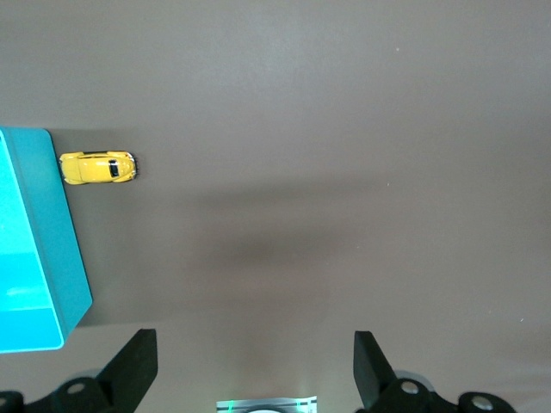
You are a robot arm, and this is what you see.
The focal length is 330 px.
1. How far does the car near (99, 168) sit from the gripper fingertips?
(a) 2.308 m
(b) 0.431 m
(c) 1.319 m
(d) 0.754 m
b
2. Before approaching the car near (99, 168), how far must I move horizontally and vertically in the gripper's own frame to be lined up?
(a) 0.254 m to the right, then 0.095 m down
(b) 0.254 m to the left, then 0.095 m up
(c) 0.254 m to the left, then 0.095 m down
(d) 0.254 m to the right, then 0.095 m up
b
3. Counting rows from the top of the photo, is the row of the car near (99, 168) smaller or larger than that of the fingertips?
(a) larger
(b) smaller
b
